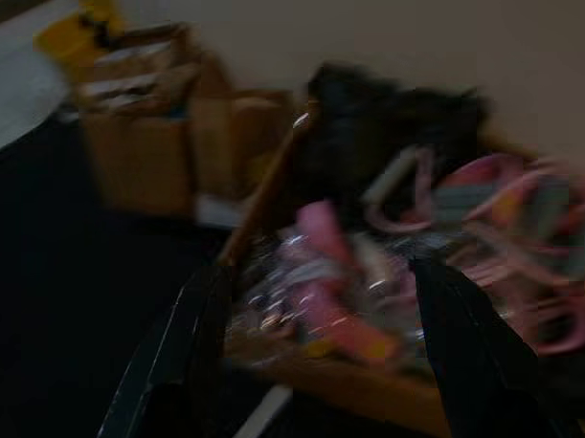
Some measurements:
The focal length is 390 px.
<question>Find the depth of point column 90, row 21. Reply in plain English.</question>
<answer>It's about 0.914 metres away.</answer>
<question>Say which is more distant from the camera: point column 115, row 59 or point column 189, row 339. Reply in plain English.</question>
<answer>Point column 115, row 59 is more distant.</answer>
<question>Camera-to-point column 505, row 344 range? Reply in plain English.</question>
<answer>That's 0.072 metres.</answer>
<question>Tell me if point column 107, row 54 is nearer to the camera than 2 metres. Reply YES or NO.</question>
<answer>YES.</answer>
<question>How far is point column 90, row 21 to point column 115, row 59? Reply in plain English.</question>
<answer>About 0.135 metres apart.</answer>
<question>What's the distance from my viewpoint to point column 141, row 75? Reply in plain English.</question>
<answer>Maybe 0.860 metres.</answer>
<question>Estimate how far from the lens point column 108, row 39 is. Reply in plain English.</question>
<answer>It's about 0.949 metres away.</answer>
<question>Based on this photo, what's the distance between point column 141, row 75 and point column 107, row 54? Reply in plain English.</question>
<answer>Straight line: 0.150 metres.</answer>
